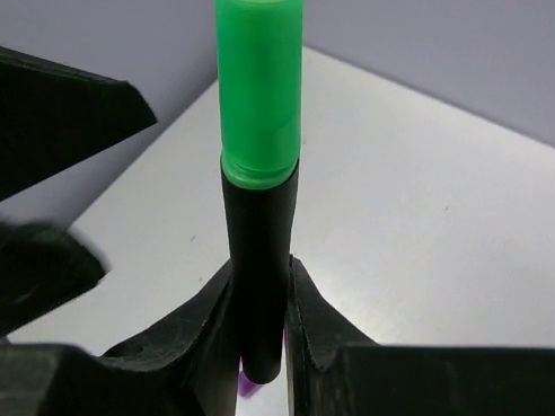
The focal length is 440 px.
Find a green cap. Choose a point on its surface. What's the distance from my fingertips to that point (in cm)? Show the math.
Where the fingertips would meet: pixel (263, 269), depth ≈ 14.9 cm
Green cap: pixel (260, 5), depth ≈ 6.6 cm
Ahead = object depth - fingertip depth = 6.6 - 14.9 = -8.3 cm
Right of the fingertips ≈ 0.2 cm
Down from the fingertips ≈ -5.0 cm
Straight-line distance = √(ahead² + right² + down²) = √((-8.3)² + 0.2² + (-5.0)²) = 9.7 cm
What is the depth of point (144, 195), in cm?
74.6
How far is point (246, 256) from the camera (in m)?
0.098
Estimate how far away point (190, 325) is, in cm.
8.9
